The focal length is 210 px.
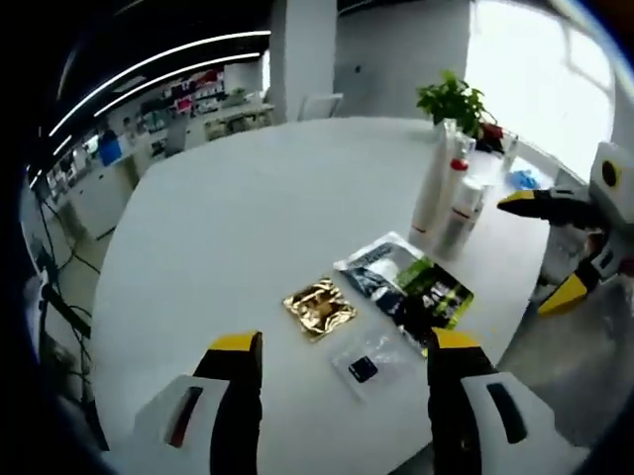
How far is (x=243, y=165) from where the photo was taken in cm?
51.6

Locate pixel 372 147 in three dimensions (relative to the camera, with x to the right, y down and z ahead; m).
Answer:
(0.116, -0.320, 0.642)

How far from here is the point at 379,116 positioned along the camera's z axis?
250.5cm

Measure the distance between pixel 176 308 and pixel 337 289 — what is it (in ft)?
0.705

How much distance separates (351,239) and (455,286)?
0.163 meters

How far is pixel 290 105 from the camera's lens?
214.5 cm

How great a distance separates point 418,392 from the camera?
0.511 ft

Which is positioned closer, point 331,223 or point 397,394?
point 397,394

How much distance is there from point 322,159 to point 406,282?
41.9cm

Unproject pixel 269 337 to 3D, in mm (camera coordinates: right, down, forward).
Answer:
(-71, 98, 196)

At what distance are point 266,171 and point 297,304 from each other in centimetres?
37.6

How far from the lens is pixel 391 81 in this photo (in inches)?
81.31

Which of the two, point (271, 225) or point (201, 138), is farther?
point (201, 138)

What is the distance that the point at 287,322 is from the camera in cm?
21.2

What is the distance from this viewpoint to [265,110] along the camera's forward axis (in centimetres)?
187.9

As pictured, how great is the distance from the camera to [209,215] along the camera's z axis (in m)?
0.346

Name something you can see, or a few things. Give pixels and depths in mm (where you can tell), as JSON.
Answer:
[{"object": "clear packet", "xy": [374, 360]}, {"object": "plant", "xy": [454, 99], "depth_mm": 684}, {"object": "tube", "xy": [431, 188], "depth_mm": 234}]

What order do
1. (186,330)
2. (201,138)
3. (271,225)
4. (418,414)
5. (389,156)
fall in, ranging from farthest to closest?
(201,138) → (389,156) → (271,225) → (186,330) → (418,414)
